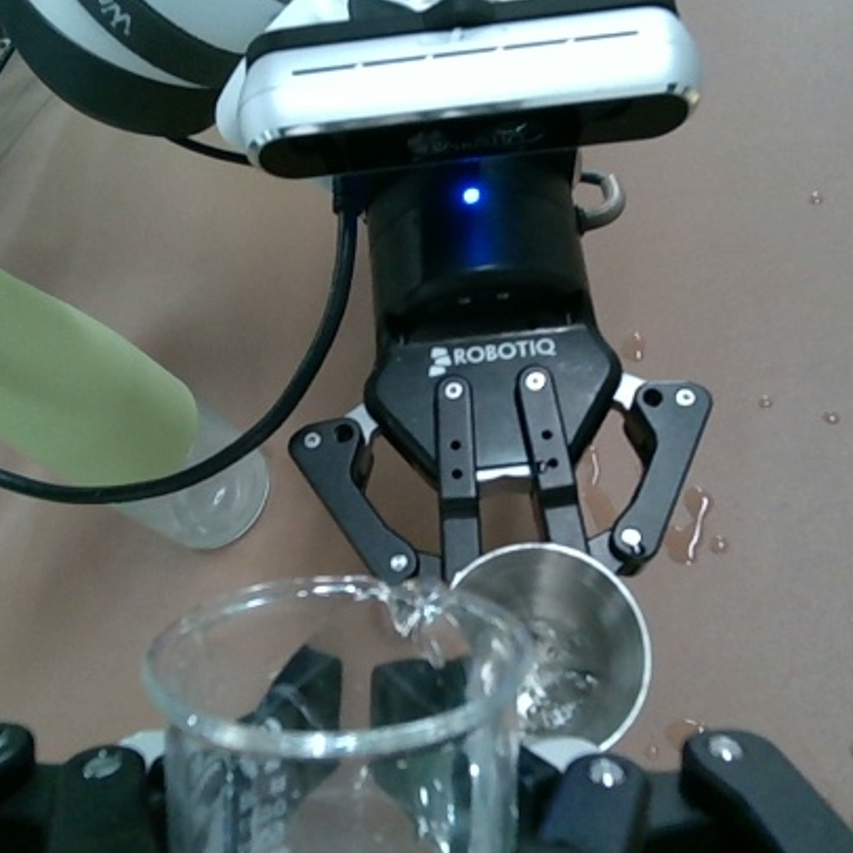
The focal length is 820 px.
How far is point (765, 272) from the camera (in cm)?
45.3
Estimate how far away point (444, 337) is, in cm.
23.9
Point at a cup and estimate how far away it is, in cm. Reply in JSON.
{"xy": [337, 709], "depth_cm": 13.0}
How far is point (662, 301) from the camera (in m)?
0.46
